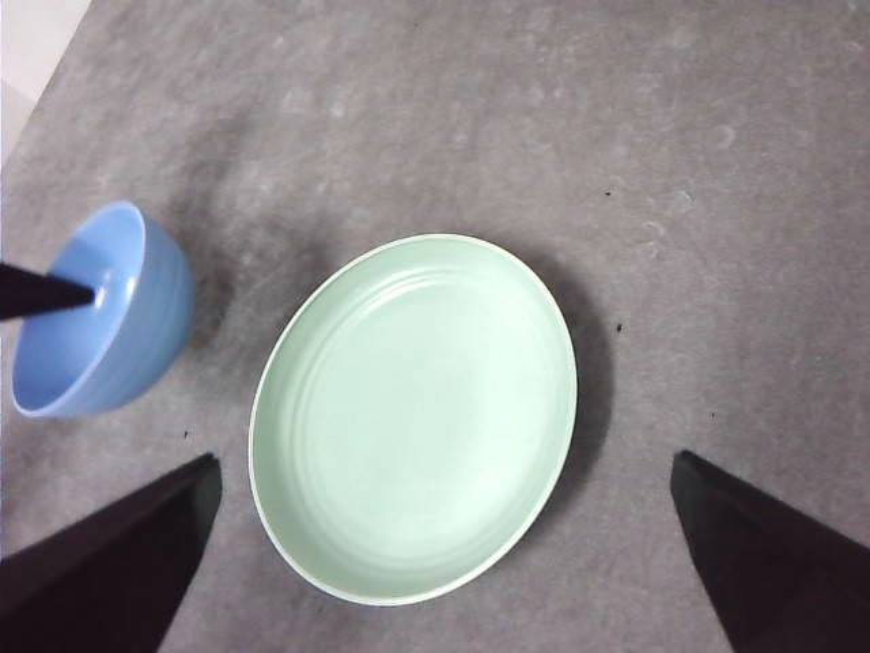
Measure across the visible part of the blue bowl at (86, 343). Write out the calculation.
Real span ≈ 11.9 cm
Opposite edges: (62, 416), (158, 225)
Span in the image = √((158 - 62)² + (416 - 225)²) = 214 px
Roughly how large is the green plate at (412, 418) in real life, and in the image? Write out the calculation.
Real span ≈ 19.5 cm
Opposite edges: (326, 591), (498, 247)
Span in the image = √((498 - 326)² + (591 - 247)²) = 385 px
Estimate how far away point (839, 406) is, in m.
0.258
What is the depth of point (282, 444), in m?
0.357
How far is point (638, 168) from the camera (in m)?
0.346
